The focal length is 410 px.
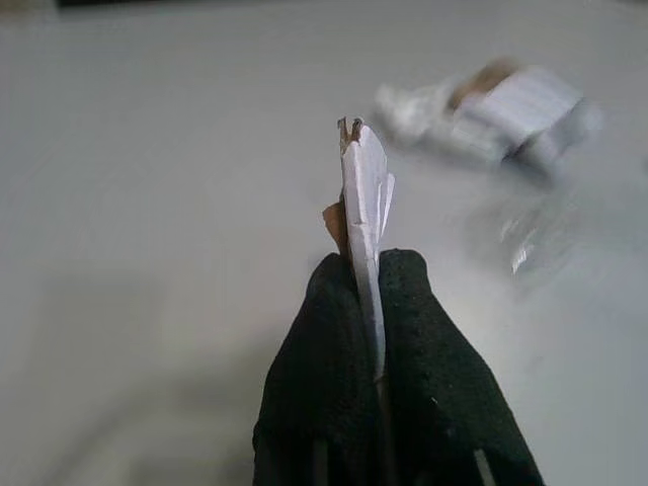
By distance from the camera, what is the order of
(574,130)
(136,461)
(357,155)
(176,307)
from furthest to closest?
(574,130) > (176,307) > (136,461) > (357,155)

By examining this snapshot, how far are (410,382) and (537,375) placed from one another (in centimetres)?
13.9

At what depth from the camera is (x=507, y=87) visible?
32.9 cm

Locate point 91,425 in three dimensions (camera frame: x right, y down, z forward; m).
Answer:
(-0.084, 0.066, 0.146)

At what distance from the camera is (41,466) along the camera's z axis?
13.7cm

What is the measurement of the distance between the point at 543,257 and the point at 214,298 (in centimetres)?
18.0

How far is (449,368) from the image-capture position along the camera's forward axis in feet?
0.201

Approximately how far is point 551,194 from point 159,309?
259 mm

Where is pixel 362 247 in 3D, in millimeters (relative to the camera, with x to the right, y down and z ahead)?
(7, 1, 79)

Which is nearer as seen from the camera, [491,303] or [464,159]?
[491,303]

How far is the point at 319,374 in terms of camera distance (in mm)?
62

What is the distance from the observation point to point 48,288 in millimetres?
190

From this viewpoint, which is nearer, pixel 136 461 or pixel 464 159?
pixel 136 461

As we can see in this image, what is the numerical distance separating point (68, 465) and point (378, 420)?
0.130m

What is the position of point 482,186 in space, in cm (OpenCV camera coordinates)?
(10.8, -3.8, 28.8)

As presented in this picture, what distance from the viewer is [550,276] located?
0.221 metres

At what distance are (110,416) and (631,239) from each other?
0.950 feet

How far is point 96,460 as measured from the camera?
5.47 inches

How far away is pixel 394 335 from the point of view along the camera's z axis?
0.067 m

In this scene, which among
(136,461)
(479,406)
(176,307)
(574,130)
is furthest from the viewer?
(574,130)

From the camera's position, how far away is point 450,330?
2.66 inches

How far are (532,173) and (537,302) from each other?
0.455ft

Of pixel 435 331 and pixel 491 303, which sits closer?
pixel 435 331
